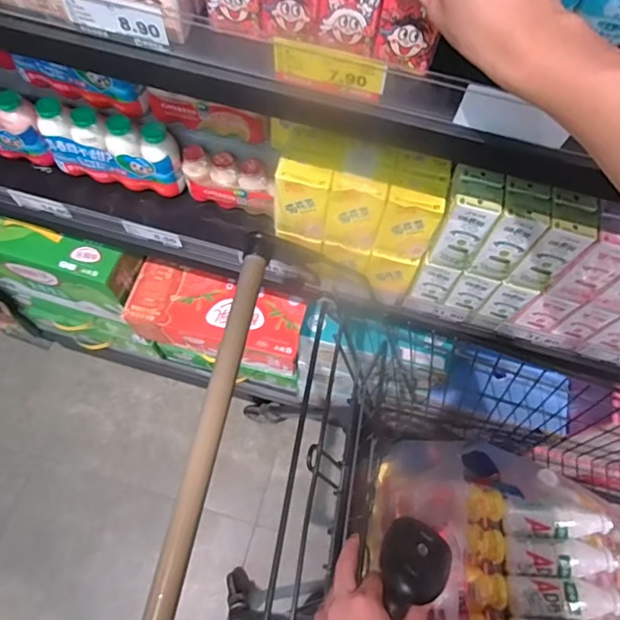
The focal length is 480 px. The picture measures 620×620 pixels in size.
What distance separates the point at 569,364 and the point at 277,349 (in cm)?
49.6

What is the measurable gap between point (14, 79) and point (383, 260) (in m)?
0.619

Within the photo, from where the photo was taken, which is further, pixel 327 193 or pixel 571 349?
pixel 571 349

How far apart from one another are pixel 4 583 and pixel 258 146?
1.128m

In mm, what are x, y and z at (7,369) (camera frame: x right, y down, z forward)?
(-839, 164, 1336)

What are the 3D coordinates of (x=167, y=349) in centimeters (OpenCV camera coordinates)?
(-35.3, 9.8, 119.5)

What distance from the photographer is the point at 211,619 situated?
1145 millimetres

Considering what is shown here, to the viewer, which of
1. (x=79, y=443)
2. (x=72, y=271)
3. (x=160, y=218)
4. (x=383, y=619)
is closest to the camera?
(x=383, y=619)

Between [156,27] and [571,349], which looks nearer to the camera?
[156,27]

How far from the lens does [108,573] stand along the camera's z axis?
3.761ft

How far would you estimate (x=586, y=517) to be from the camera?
684 mm

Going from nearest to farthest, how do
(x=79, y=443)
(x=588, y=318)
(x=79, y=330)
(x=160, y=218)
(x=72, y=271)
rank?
1. (x=588, y=318)
2. (x=160, y=218)
3. (x=72, y=271)
4. (x=79, y=330)
5. (x=79, y=443)

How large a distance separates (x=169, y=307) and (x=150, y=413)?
1.642 feet

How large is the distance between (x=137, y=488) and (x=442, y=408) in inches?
32.32

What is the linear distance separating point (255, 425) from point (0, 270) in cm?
70.3

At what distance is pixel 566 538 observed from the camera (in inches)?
27.04

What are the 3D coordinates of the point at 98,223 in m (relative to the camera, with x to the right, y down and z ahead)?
(-0.329, -0.135, 0.749)

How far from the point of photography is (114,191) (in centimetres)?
78.3

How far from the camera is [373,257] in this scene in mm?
642

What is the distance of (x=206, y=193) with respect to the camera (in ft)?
2.453

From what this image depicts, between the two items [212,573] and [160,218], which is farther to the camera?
[212,573]

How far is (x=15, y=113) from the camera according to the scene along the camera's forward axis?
69.2 cm

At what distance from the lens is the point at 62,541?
1.146 metres
